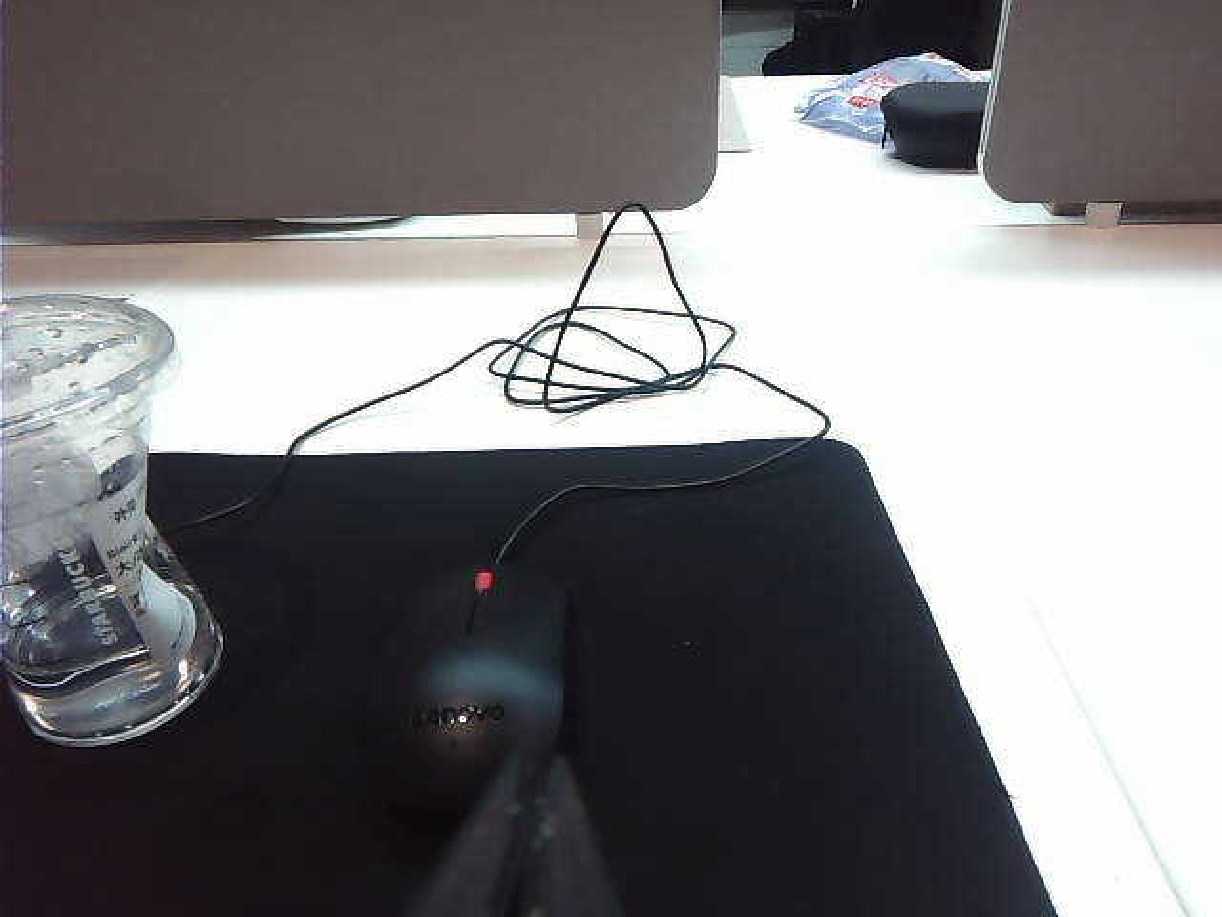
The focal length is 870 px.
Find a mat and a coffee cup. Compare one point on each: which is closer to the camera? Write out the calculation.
Mat: at (764, 652), depth ≈ 30.2 cm
Coffee cup: at (86, 526), depth ≈ 23.7 cm
Compare the depths: 23.7 < 30.2
Closer: coffee cup
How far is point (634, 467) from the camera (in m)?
0.40
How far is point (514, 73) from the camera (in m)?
0.63
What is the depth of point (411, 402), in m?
0.48
